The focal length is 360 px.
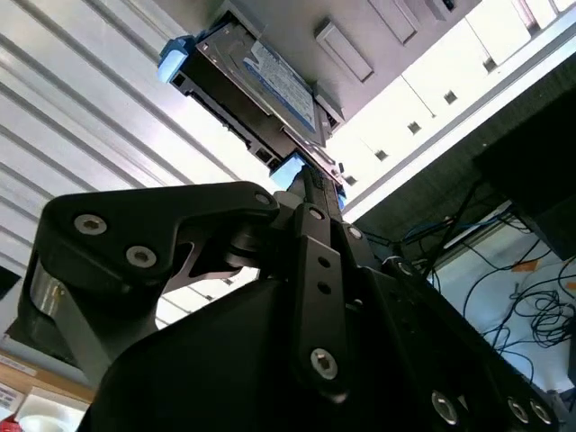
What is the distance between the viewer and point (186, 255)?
0.327ft

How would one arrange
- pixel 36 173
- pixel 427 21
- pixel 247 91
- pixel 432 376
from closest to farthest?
pixel 432 376
pixel 247 91
pixel 427 21
pixel 36 173

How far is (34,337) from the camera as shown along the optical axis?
87 millimetres

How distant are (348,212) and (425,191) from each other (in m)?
0.990

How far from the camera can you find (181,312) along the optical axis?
1.562ft

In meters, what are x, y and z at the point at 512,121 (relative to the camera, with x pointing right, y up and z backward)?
(0.723, 0.295, -1.132)

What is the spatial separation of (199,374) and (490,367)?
73 mm

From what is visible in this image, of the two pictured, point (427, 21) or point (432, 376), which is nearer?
point (432, 376)

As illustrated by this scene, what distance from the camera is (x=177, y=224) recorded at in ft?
0.295

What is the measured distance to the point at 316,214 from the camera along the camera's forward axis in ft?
0.415

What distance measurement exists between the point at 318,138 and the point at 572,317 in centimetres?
179.3

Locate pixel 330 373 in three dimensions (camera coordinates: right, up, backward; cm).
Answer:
(0.8, -3.0, -6.6)

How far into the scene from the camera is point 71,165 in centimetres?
35.8

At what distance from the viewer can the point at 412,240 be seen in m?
1.282

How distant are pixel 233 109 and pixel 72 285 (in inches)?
4.74

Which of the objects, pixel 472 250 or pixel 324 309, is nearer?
pixel 324 309

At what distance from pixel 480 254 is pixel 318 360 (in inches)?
55.18

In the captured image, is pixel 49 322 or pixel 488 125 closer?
pixel 49 322

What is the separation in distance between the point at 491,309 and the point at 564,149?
733 millimetres

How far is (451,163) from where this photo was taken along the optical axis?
1218 millimetres

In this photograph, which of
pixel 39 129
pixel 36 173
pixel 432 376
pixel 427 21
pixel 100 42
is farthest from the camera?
pixel 36 173

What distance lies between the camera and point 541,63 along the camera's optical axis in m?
0.301

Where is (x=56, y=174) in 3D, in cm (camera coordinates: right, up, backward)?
(-23.7, 4.0, -36.3)
